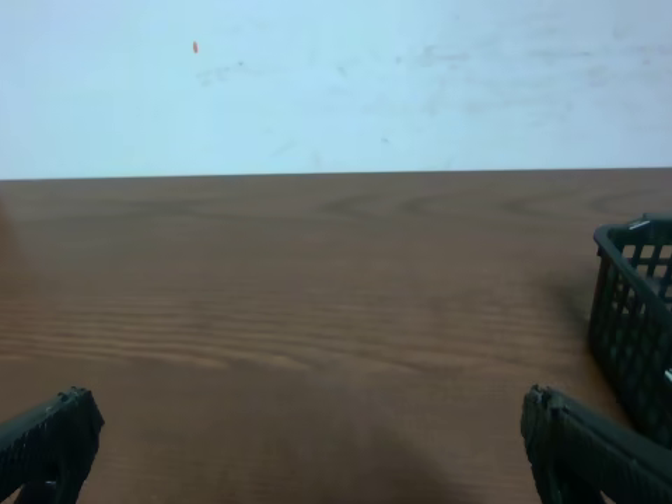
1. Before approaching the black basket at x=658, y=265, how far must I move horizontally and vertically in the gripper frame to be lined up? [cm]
right 24.3 cm; down 7.2 cm
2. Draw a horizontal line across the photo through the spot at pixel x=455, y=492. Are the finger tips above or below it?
above
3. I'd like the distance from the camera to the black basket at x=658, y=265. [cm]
31.0 cm
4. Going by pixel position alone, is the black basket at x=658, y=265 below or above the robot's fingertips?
above
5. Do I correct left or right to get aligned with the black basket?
right
